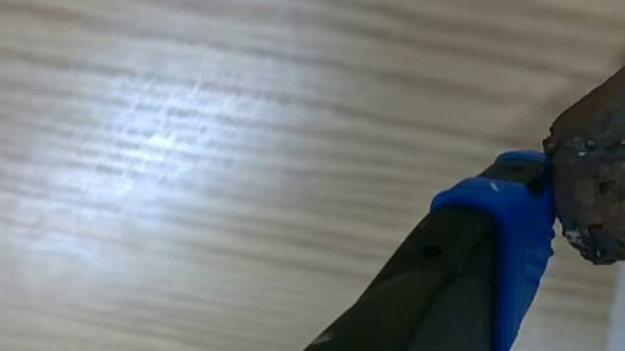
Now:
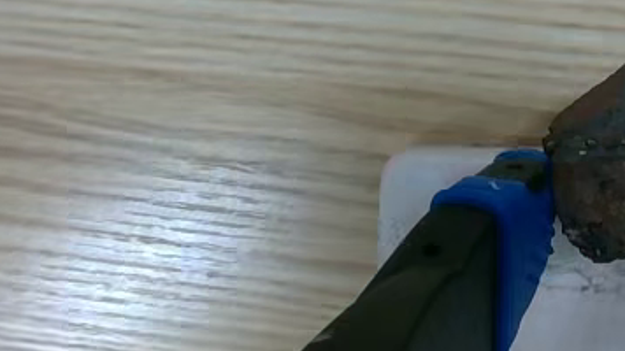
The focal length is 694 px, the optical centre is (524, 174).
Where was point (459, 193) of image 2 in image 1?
on the gripper
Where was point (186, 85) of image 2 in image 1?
out of view
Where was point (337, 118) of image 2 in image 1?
out of view
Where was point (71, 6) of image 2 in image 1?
out of view
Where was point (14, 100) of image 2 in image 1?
out of view
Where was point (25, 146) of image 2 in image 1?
out of view
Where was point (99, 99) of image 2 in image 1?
out of view
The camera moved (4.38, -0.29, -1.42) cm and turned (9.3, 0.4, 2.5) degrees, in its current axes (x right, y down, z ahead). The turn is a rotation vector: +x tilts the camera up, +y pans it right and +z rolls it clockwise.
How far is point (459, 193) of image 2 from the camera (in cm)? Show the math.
Same point in image 1: it moves with the camera, so can't triangulate
Depth ≈ 12.2 cm
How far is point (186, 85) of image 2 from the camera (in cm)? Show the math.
Same point in image 1: out of view, so can't triangulate
Depth ≈ 13.3 cm
